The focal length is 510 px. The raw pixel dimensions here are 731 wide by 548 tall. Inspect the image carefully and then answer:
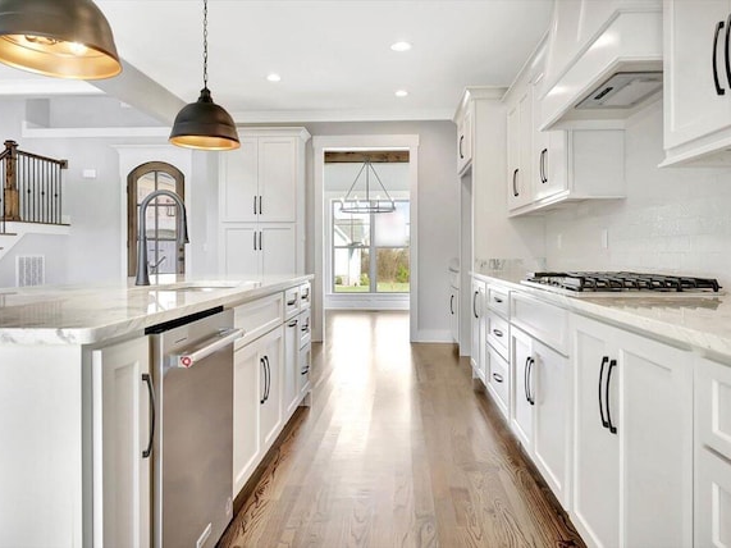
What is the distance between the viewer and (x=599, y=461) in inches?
62.0

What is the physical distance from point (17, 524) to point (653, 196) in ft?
8.76

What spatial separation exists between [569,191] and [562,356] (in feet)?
4.23

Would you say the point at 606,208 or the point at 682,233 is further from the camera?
the point at 606,208

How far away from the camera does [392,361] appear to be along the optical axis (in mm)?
5137

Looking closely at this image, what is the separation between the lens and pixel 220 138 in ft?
10.1

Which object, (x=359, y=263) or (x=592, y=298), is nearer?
(x=592, y=298)

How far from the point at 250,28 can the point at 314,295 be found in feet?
10.2

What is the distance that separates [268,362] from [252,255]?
3.68 metres

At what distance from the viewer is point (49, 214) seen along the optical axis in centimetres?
777

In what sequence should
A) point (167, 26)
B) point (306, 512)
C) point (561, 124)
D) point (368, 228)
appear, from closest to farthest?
point (306, 512) → point (561, 124) → point (167, 26) → point (368, 228)

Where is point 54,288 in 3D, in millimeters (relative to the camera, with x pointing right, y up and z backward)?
(-1254, -59, -2080)

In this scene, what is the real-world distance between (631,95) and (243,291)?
187cm

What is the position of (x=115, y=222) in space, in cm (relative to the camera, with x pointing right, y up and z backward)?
(-378, 78, -780)

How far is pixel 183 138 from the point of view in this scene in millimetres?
3062

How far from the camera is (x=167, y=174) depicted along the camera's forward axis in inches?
300

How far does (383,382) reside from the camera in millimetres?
4291

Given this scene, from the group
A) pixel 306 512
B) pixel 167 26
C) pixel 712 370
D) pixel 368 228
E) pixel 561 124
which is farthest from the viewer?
pixel 368 228

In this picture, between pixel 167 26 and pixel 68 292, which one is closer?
pixel 68 292

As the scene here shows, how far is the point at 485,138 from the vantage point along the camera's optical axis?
177 inches

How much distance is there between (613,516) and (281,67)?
449 centimetres

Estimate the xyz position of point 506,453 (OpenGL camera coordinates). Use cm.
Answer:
(75, -96, -272)

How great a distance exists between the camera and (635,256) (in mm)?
2606
